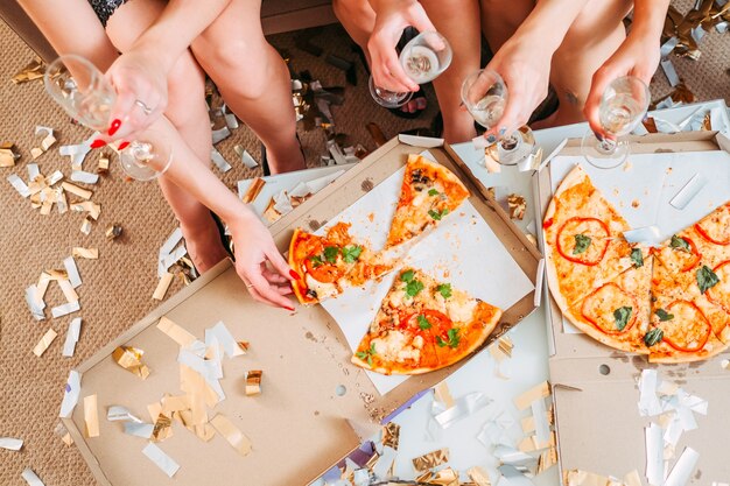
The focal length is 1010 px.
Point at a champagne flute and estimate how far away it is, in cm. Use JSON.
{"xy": [98, 111], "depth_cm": 119.3}
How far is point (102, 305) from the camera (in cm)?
175.9
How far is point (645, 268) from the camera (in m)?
1.40
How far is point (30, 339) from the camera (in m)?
1.76
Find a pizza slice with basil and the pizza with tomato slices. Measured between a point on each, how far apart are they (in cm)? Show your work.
Pizza slice with basil: at (423, 326), depth ≈ 138.4 cm
Pizza with tomato slices: at (637, 279), depth ≈ 140.3 cm
Gap in the image plane ≈ 30.5 cm
Depth gap = 140.3 − 138.4 = 1.9 cm
Distance = √(gap in the image plane² + depth gap²) = √(30.5² + 1.9²) = 30.6 cm
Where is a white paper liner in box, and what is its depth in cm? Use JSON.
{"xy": [427, 259], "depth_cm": 140.0}
